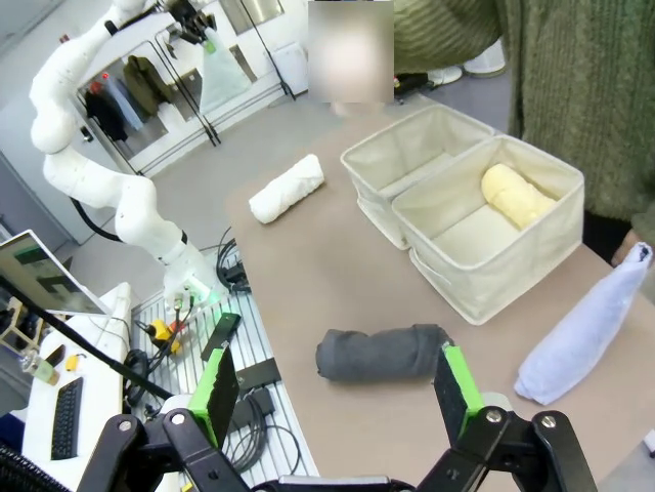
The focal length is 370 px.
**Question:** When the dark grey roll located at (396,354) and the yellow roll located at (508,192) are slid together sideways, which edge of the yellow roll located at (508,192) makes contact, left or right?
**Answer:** left

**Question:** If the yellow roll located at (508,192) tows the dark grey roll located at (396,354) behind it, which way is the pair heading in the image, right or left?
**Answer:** right

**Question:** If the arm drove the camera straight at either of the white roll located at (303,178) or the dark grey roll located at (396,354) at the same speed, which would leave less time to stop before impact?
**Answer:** the dark grey roll

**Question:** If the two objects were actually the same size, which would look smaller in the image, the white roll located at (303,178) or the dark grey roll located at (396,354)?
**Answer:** the white roll

